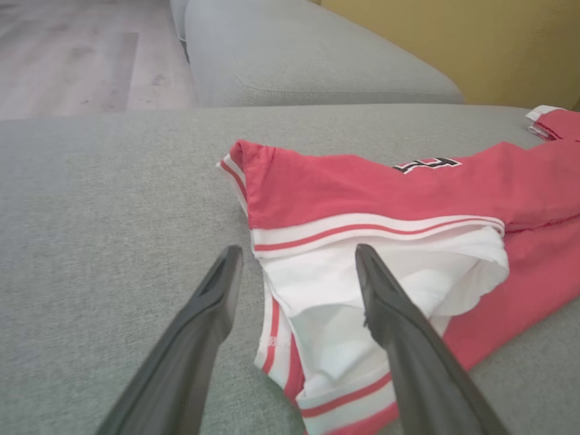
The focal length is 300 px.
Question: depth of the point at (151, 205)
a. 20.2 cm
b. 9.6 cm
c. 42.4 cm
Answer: a

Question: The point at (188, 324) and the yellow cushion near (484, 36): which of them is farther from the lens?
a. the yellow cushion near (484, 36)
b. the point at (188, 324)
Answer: a

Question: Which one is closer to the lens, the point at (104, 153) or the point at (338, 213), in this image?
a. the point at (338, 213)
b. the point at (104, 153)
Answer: a

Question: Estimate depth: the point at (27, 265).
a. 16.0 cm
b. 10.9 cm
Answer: a

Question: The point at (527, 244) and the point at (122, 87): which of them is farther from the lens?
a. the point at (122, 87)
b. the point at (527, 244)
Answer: a

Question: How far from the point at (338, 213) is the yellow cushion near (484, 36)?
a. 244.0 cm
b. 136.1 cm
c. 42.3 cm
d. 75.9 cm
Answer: d

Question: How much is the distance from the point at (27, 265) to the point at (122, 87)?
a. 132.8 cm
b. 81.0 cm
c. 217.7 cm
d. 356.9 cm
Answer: a

